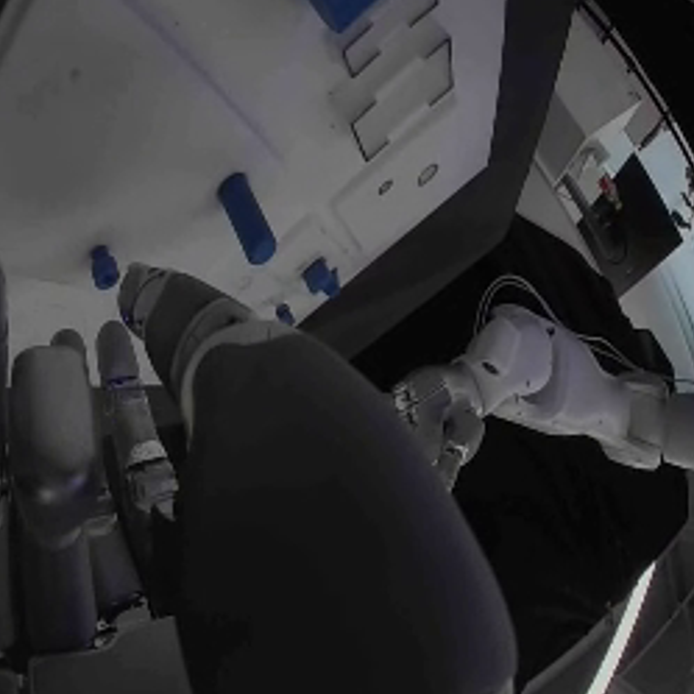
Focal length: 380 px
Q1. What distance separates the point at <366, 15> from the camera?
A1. 149 mm

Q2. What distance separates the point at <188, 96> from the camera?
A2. 128 mm

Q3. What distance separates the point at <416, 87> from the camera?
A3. 201 mm

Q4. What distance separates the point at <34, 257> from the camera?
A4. 124 mm

